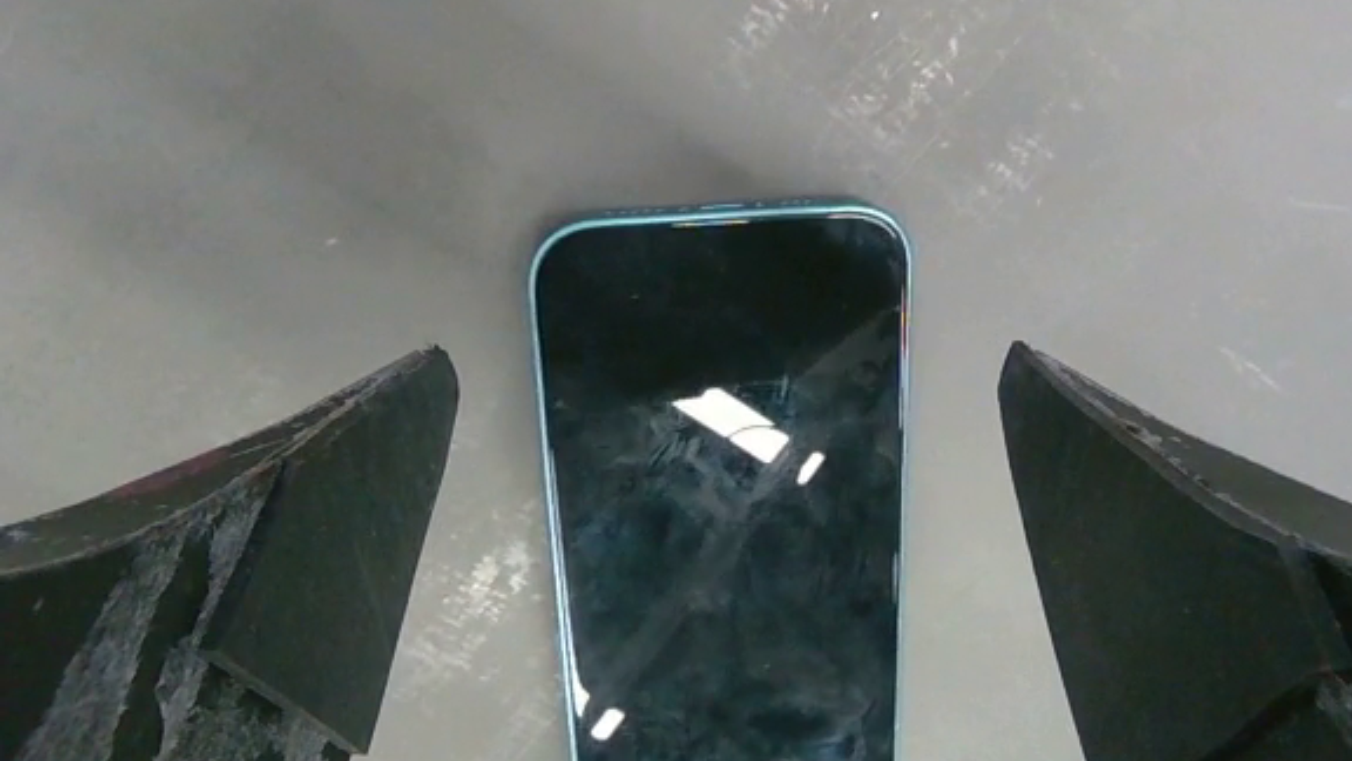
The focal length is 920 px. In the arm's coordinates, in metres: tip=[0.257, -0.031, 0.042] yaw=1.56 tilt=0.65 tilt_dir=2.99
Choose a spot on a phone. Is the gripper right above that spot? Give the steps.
Phone: at (721, 344)
Going straight down, the gripper lands at: (714, 321)
Offset right in the image ≈ 0.001 m
Offset up in the image ≈ -0.004 m
Image right, in the arm's axes = (cos(yaw), sin(yaw)) = (cos(1.56), sin(1.56)) = (0.011, 1.000)
Image up, in the arm's axes = (-sin(yaw), cos(yaw)) = (-1.000, 0.011)
Move = offset right × image right + offset up × image up = 0.001 × (0.011, 1.000) + (-0.004) × (-1.000, 0.011) = (0.004, 0.001) m
Target = tip + move = (0.257, -0.031) + (0.004, 0.001) = (0.261, -0.030) m
Length of the move = √(0.004² + 0.001²) = 0.004 m
Lined up (within 0.02 m)? 0.004 < 0.02, so yes
